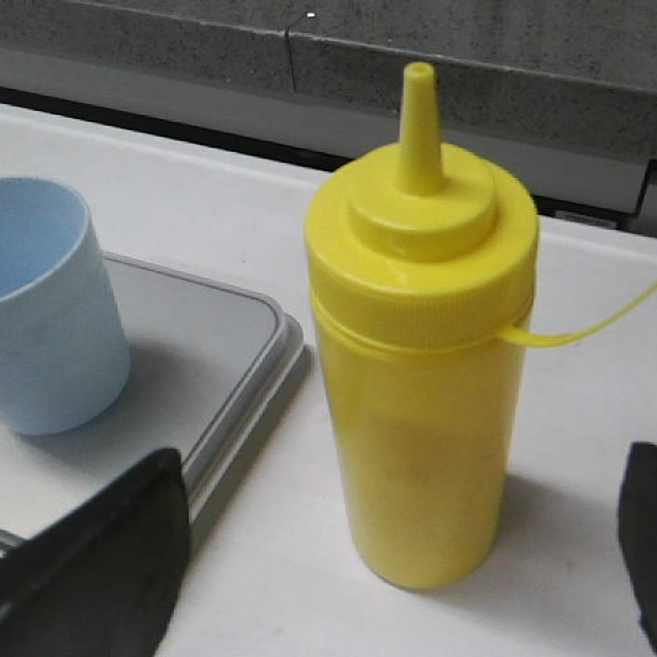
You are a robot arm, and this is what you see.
**Question:** Check whether the cup located at (49, 362) lies right of the TCP. Yes or no?
**Answer:** no

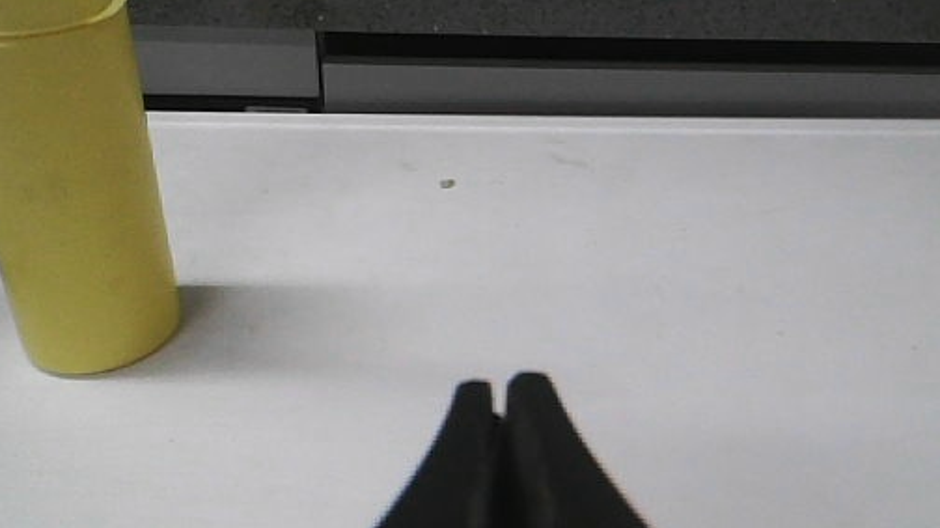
**Question:** Check whether the yellow bottle lies right of the TCP. Yes or no?
**Answer:** no

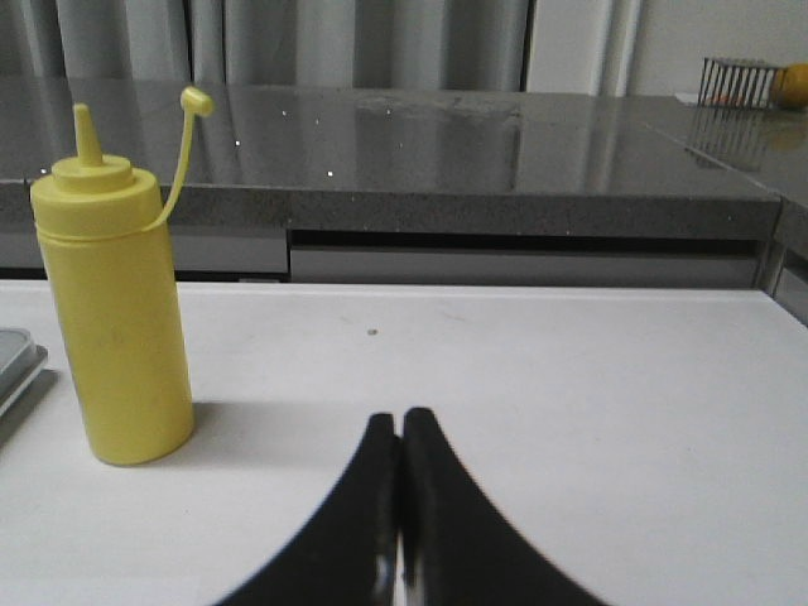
**Question:** Check whether the bottle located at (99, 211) lies right of the TCP. Yes or no?
**Answer:** no

